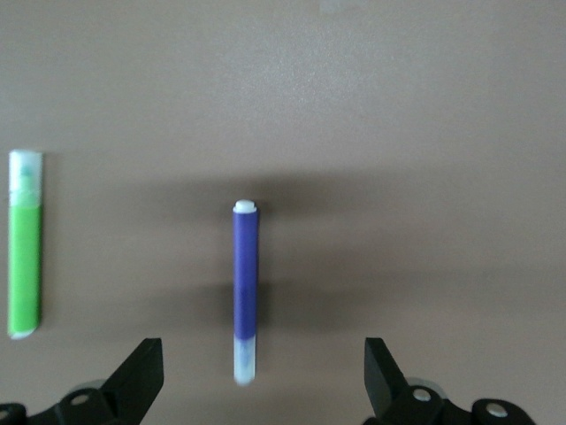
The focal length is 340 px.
Operator: Measure the width of the purple pen at (245, 293) from the image. Answer in centimetres. Leave out the unit.
Robot: 1.6
Operator: What distance separates the purple pen at (245, 293) from the green pen at (26, 243), in centimetres? Leave out the unit.
Robot: 15.1
Operator: Can you tell how far the purple pen at (245, 293) is from the camera, in centimetres? Leave out the unit.
Robot: 23.1
